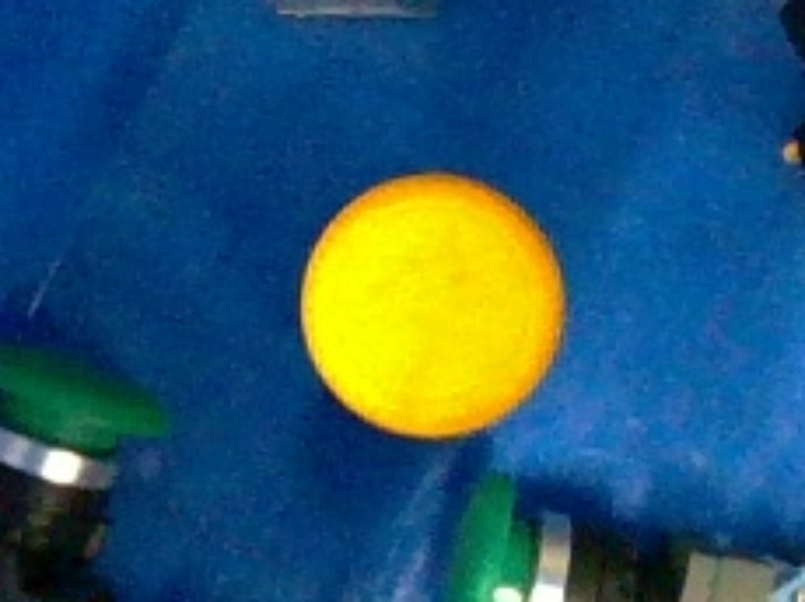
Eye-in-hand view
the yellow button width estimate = 38 mm.
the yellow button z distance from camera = 200 mm.
